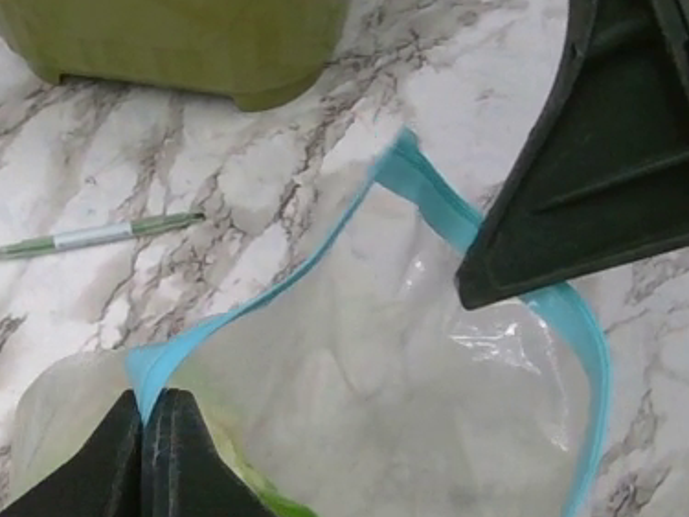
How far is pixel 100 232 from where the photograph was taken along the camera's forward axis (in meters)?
0.470

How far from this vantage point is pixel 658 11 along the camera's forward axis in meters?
0.230

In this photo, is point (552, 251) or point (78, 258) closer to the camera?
point (552, 251)

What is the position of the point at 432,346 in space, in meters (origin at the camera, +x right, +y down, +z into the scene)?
(0.046, 0.049, 0.449)

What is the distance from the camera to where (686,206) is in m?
0.248

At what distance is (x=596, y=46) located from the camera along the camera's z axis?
0.239 meters

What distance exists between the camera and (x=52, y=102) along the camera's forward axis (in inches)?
20.96

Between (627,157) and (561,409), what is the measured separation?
0.213 m

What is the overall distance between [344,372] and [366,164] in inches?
5.62

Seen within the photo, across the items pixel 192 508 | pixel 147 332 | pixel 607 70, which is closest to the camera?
pixel 192 508

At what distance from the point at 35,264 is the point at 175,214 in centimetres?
9.1

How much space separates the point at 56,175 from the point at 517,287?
343 mm

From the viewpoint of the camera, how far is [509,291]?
26.4 cm

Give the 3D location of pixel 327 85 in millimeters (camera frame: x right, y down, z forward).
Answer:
(-14, -115, 548)

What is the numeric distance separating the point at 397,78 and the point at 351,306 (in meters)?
0.178

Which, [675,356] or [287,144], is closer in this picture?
[675,356]

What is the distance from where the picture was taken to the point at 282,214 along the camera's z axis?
49.0cm

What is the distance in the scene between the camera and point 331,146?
52.0 cm

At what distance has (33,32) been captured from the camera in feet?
1.596

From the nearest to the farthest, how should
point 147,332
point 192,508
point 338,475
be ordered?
point 192,508 → point 338,475 → point 147,332

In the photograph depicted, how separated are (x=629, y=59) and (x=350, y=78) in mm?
325

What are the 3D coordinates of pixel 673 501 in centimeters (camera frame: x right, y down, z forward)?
(15.6, 11.8, 41.2)
